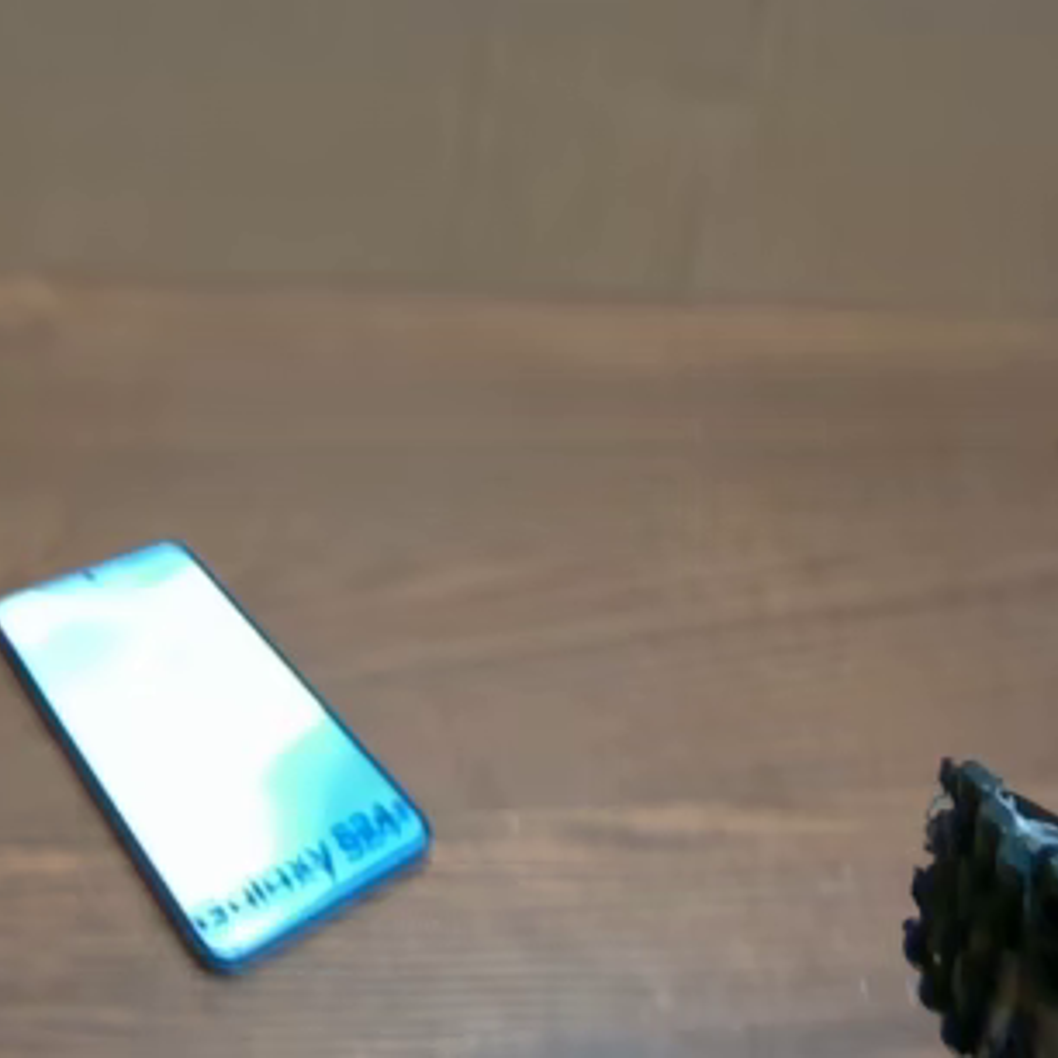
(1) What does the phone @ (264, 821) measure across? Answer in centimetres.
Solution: Something like 7.5 cm.
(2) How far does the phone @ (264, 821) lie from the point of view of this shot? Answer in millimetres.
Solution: The depth is 322 mm.
